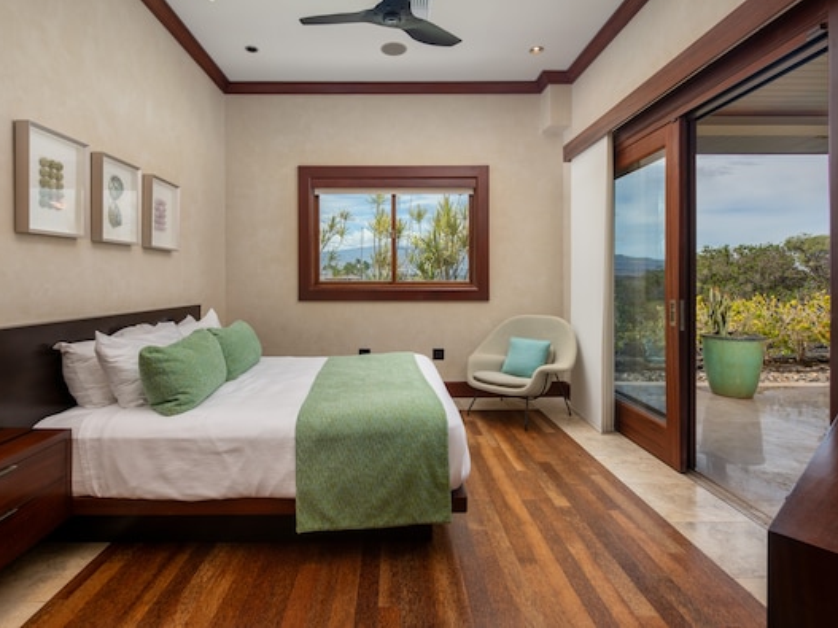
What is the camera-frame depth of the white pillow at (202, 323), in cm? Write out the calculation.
Edge pixels: (177, 327), (218, 317)
Actual size across the line of sight ≈ 31.3 cm
Size in the image = √((218 − 177)² + (327 − 317)²) = 42 px
Focal length ≈ 460 px
Distance from the camera = focal length × actual size / size in the image = 460 × 31.3 / 42 = 342.8 cm
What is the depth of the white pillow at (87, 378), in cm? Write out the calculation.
Edge pixels: (72, 342), (95, 408)
Actual size across the line of sight ≈ 34.2 cm
Size in the image = √((95 − 72)² + (408 − 342)²) = 70 px
Distance from the camera = focal length × actual size / size in the image = 460 × 34.2 / 70 = 224.7 cm
